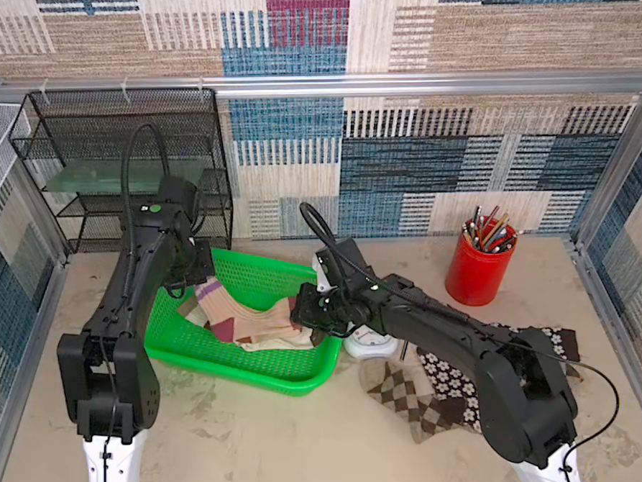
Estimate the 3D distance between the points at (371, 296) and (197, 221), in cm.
32.1
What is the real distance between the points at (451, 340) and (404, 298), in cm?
9.3
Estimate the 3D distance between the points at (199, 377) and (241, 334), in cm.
11.2
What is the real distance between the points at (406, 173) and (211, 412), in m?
0.626
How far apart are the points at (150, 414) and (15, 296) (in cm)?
60.0
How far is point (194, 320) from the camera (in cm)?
107.1
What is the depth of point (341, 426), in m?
0.949
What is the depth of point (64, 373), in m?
0.607
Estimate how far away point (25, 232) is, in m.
1.125
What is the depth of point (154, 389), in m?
0.665
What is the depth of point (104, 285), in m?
1.158
